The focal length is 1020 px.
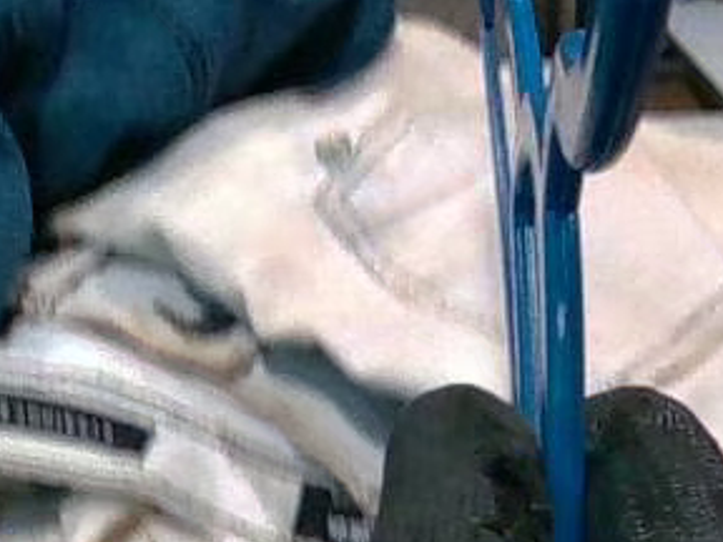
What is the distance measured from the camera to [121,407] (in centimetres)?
27.4

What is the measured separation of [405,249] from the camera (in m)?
0.32

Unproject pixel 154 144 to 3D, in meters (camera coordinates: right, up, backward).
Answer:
(-0.071, 0.043, -0.374)

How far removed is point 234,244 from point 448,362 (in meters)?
0.08

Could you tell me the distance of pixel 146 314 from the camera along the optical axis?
317mm

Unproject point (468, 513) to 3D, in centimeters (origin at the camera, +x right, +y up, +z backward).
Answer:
(0.7, -1.7, -6.9)

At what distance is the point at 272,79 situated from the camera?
0.41m

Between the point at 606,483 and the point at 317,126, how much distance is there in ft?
0.96

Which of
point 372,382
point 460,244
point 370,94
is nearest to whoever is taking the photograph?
point 372,382

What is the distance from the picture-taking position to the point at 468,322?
0.28m

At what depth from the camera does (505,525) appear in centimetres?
6.9

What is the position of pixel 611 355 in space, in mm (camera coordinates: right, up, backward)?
(67, -22, -265)

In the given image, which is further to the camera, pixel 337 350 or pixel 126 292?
pixel 126 292

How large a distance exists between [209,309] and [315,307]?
0.05m

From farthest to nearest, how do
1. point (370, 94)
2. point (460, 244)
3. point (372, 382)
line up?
point (370, 94)
point (460, 244)
point (372, 382)

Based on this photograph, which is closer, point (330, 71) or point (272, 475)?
point (272, 475)

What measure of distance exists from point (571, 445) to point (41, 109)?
0.30m

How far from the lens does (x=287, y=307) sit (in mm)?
288

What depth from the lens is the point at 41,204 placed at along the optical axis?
0.36m

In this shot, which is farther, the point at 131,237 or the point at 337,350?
the point at 131,237

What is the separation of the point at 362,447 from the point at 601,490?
20.8 centimetres

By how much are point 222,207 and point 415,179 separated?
0.07 metres

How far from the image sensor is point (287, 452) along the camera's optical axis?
0.940ft
